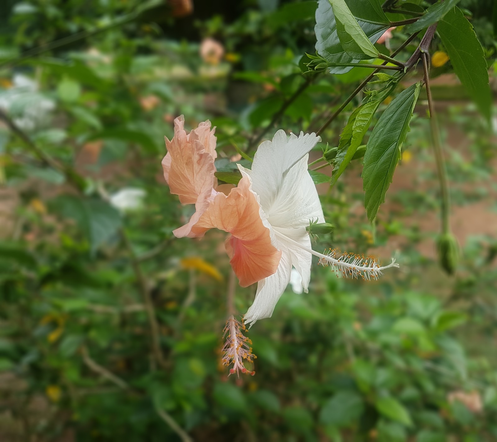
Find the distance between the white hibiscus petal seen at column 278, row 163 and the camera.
Maybe 34.7 cm.
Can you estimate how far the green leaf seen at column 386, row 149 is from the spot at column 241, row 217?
approx 9.0 cm
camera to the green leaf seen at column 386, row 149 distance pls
It's roughly 33.0 cm from the lens.
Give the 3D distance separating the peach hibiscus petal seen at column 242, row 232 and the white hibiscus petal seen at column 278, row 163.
It's about 4.8 cm.
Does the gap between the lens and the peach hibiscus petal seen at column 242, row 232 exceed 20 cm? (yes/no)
yes
